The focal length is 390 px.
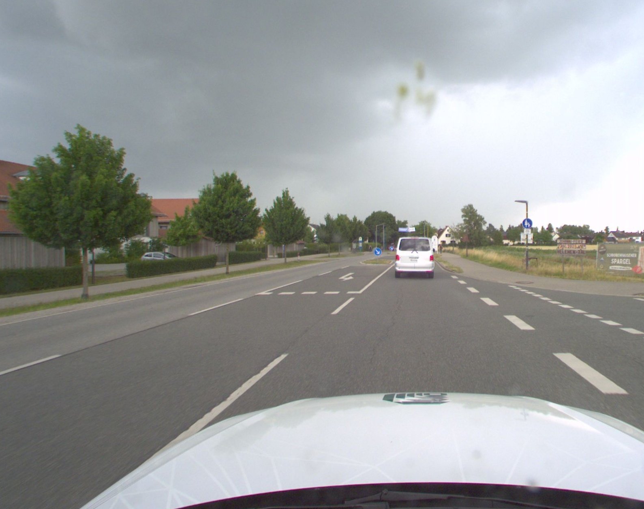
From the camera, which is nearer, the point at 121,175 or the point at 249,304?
the point at 249,304

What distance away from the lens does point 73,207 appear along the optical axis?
16.9m

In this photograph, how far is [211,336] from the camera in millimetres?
7432

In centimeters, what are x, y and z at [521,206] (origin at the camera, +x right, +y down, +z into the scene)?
(1135, -267, 2043)

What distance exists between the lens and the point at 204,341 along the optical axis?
7.00 meters

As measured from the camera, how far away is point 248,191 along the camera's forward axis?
30.2 metres

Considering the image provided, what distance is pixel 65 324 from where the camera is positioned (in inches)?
393

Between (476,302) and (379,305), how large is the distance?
2.58 meters

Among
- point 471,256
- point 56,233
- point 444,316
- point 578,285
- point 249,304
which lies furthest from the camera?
point 471,256

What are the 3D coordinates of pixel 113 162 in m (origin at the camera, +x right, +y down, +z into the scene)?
(-8.26, -3.80, 18.52)

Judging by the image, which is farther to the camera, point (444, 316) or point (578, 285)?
point (578, 285)

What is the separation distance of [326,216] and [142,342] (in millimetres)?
53768

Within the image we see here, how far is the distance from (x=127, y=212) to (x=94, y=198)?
3.67 ft

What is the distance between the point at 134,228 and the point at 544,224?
20.0 m

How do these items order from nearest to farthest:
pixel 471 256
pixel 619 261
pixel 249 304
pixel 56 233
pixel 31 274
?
pixel 249 304, pixel 56 233, pixel 619 261, pixel 31 274, pixel 471 256

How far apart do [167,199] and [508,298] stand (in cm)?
7352

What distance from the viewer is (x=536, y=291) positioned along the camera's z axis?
12.0 metres

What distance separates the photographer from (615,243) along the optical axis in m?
18.8

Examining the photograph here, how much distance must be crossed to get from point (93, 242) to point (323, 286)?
9.67m

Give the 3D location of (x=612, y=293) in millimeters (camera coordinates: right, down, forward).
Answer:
(9695, 1327, 11448)

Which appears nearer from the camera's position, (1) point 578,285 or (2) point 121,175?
(1) point 578,285

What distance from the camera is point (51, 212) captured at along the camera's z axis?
17.0 metres

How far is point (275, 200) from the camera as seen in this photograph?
41.9 m
